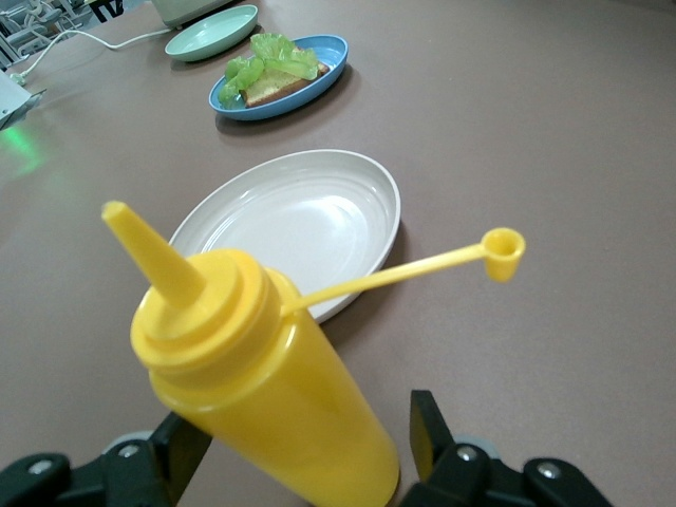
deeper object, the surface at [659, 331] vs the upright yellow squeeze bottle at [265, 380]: the surface at [659, 331]
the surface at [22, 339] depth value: 362 mm
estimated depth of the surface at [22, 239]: 494 mm
